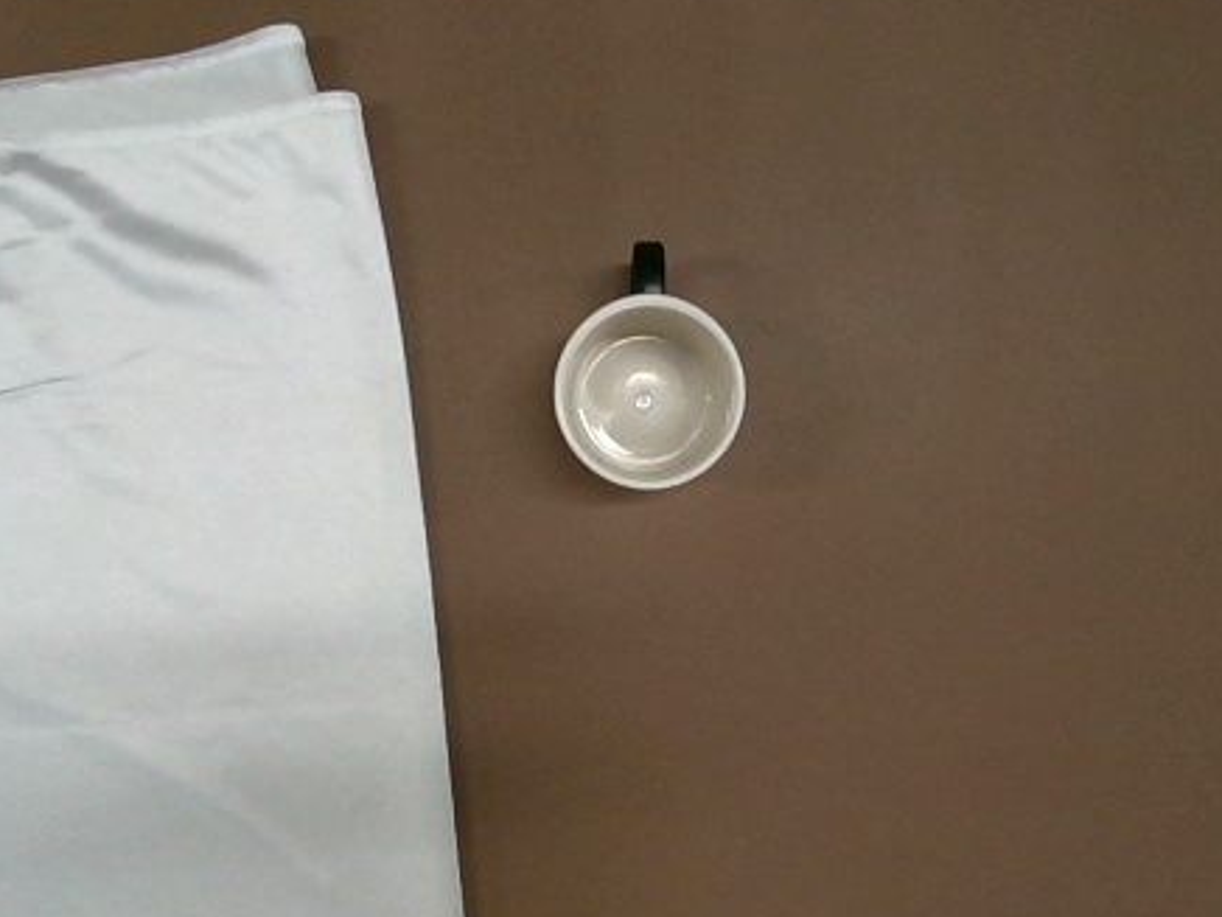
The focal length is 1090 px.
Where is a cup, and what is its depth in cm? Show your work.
Pixel: (651, 368)
Edges: (591, 314), (705, 466)
Span in the image = sqrt((705 - 591)**2 + (466 - 314)**2) = 190 px
True span ~ 10.0 cm
Depth = focal length * true span / span in the image = 1090 * 10.0 / 190 = 57.4 cm
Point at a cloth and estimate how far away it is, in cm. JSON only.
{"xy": [74, 699], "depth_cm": 64.1}
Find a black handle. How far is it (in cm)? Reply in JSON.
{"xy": [646, 256], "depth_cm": 57.6}
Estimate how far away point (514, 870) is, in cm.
65.3
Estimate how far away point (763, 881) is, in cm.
65.2
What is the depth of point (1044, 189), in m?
0.601
